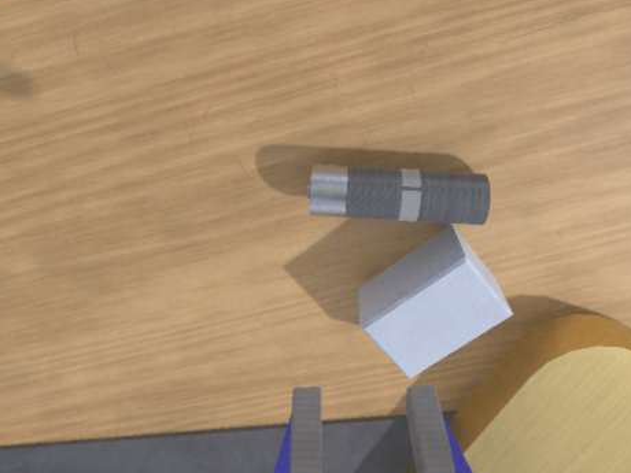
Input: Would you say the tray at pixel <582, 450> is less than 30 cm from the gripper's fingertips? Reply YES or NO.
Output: YES.
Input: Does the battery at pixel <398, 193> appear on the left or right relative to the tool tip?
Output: Right!
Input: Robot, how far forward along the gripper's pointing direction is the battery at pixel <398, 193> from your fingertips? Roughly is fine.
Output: Looks like 4 in.
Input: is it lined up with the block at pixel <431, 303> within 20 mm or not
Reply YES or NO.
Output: NO.
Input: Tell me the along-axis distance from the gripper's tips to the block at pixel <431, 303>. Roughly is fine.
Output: 3 in from the fingertips.
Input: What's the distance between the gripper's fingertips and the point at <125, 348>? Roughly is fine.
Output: The gap is 7 in.
